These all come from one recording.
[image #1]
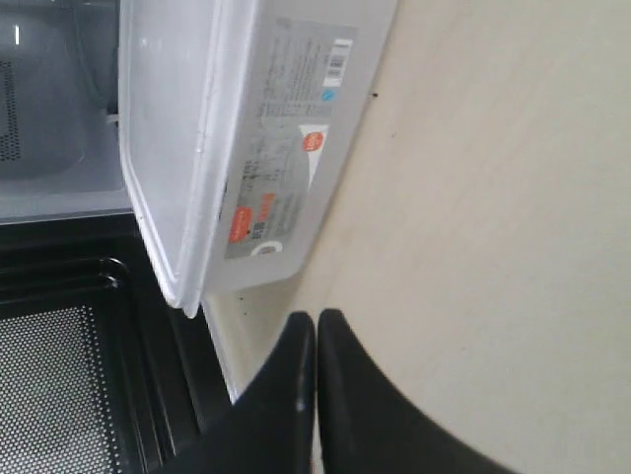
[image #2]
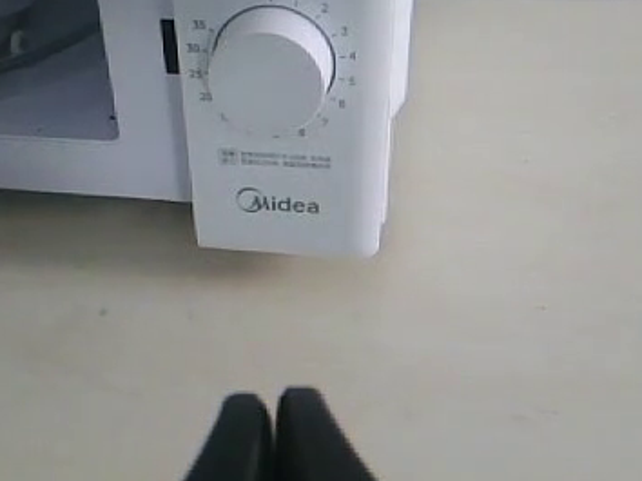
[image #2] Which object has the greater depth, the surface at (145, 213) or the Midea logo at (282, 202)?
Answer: the surface at (145, 213)
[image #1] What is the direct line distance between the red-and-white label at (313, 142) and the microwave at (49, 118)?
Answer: about 335 millimetres
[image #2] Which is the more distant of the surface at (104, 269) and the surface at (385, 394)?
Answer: the surface at (104, 269)
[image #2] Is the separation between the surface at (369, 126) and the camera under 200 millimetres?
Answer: no
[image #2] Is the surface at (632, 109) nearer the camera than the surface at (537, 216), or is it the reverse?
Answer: the surface at (537, 216)
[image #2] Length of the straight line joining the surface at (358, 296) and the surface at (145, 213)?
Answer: about 120 millimetres
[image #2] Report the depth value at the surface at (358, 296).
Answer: about 387 millimetres
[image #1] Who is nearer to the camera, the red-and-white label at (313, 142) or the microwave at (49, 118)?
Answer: the red-and-white label
